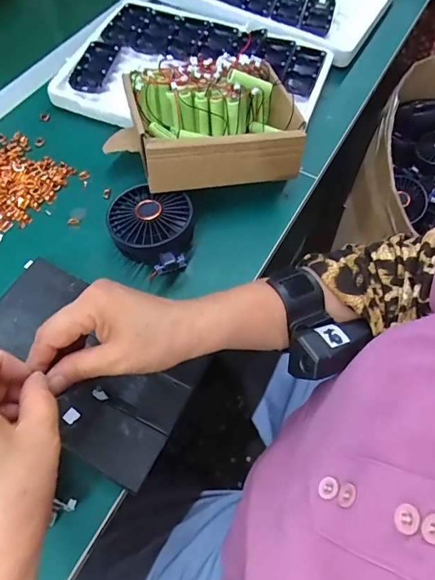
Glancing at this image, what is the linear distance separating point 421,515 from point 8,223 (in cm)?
45.0

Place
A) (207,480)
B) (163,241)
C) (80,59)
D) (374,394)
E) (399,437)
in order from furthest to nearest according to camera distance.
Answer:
1. (207,480)
2. (80,59)
3. (163,241)
4. (374,394)
5. (399,437)

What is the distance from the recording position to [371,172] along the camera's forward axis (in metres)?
0.635

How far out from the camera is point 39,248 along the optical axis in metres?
0.435

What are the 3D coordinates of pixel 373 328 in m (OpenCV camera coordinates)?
(0.119, 0.029, 0.305)

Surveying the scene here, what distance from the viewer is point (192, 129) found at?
44.2cm

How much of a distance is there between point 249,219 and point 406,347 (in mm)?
290

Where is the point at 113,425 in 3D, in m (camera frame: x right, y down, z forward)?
(-0.084, 0.110, 0.325)

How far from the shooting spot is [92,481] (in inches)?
12.99

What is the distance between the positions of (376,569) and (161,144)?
34.9cm

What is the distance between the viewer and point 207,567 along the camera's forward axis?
45.1 cm

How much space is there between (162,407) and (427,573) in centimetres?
22.6

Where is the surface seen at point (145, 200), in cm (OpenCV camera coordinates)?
(-7.3, -9.1, 40.3)

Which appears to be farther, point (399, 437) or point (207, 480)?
point (207, 480)

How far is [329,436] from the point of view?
0.251 meters

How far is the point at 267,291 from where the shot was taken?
309 mm

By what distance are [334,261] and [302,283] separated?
0.115 feet

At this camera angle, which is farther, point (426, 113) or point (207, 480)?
point (207, 480)

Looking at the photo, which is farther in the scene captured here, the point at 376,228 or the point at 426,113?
the point at 426,113

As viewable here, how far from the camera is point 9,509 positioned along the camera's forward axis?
18.4cm

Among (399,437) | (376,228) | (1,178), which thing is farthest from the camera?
(376,228)

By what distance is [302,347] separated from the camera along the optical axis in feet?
0.916

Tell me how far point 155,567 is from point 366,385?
0.385 meters
